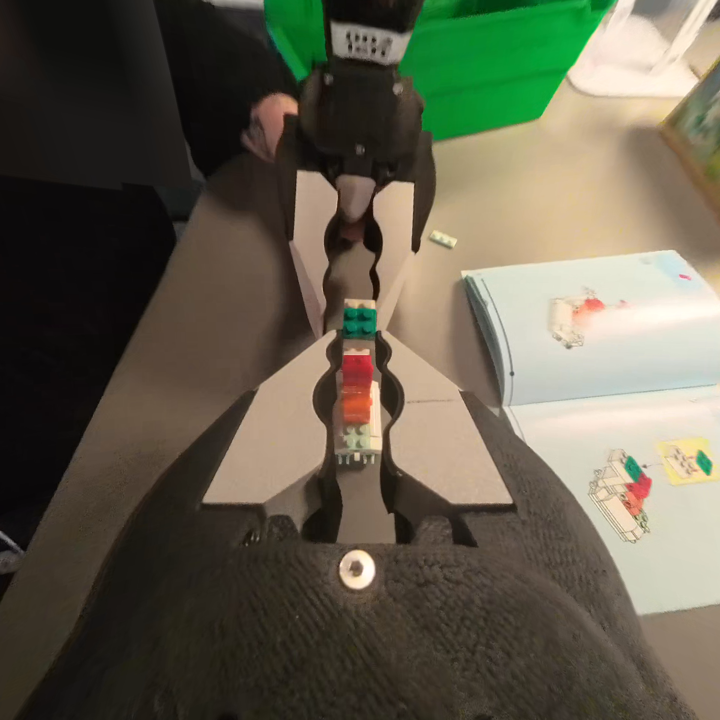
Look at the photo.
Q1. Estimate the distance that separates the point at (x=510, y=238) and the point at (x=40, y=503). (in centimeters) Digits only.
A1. 43.8

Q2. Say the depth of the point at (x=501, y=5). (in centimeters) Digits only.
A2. 37.4

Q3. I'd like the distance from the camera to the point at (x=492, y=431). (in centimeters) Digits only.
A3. 8.1

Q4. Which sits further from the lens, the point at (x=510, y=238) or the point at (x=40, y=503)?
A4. point at (x=510, y=238)

